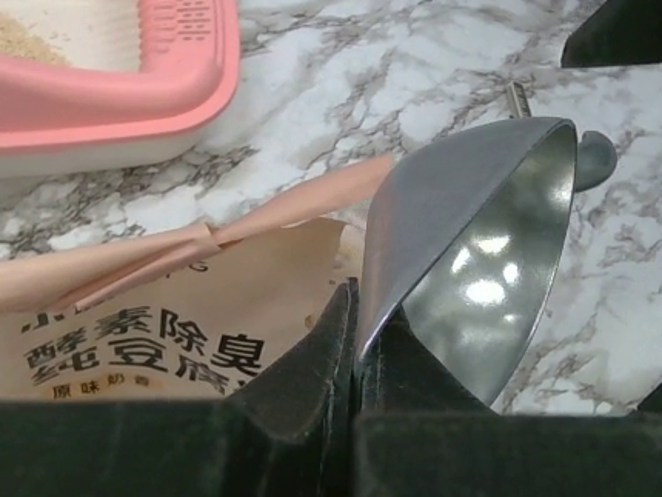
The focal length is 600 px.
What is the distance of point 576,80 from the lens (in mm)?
668

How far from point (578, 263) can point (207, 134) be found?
36.7 centimetres

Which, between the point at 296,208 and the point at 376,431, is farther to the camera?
the point at 296,208

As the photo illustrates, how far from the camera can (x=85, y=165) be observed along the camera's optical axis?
1.598 feet

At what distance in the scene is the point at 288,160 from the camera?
0.556 m

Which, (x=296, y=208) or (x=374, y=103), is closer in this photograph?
(x=296, y=208)

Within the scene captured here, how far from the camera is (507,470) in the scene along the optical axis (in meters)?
0.032

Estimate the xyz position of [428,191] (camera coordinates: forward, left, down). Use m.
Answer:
(0.134, -0.022, -0.013)

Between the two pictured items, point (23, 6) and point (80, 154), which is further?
point (23, 6)

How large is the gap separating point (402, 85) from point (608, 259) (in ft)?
0.896

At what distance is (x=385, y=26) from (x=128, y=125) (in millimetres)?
328

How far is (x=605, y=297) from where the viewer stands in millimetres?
547

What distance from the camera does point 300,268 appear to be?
247mm

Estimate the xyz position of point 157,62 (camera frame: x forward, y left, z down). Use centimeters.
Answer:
(46.9, 13.1, -14.2)

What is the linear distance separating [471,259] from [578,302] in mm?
396

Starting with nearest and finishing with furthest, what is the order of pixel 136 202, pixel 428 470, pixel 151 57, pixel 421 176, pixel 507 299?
pixel 428 470
pixel 421 176
pixel 507 299
pixel 151 57
pixel 136 202

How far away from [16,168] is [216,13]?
0.196 metres

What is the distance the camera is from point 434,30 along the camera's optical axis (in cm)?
66.2

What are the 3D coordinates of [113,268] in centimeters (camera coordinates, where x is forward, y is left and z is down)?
(19.0, 6.5, 0.6)

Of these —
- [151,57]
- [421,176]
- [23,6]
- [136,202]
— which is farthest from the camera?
[23,6]

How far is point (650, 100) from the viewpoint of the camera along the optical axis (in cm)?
67.5

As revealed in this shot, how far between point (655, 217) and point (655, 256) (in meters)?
0.047

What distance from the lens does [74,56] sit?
56.3cm
